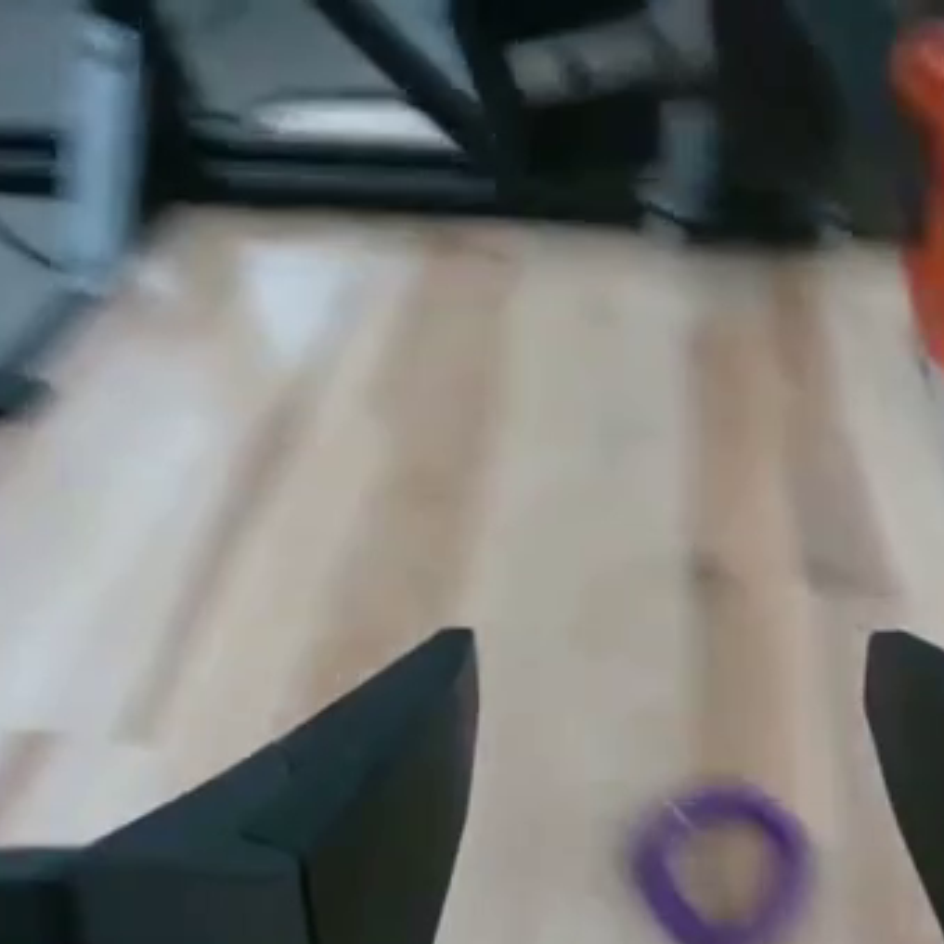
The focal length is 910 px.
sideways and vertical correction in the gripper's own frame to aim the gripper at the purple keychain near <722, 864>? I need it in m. It's 0.028 m to the right and 0.135 m down in the gripper's frame.
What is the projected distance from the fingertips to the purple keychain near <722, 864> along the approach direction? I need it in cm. The purple keychain near <722, 864> is 11.4 cm ahead.
